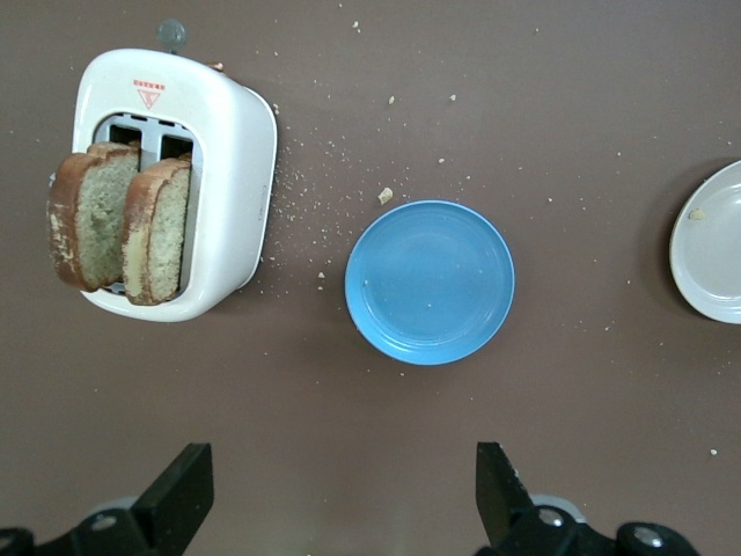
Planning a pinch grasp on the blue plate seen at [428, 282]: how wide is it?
7.9in.

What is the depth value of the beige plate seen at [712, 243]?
20.7in.

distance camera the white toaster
14.7in.

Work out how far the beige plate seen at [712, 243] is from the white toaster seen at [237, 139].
21.3in.

